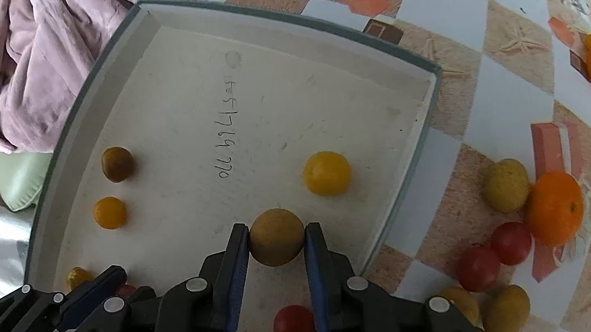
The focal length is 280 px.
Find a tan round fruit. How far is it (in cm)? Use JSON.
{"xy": [276, 237], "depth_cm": 11.0}
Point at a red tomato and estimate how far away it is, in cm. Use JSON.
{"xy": [295, 325], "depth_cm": 11.0}
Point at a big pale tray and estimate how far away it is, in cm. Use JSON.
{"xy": [282, 12], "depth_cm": 12.9}
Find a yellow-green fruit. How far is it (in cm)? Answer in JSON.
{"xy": [507, 185], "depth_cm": 9.4}
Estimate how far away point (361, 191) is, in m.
0.129
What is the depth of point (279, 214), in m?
0.117
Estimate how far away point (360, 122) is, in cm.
13.6
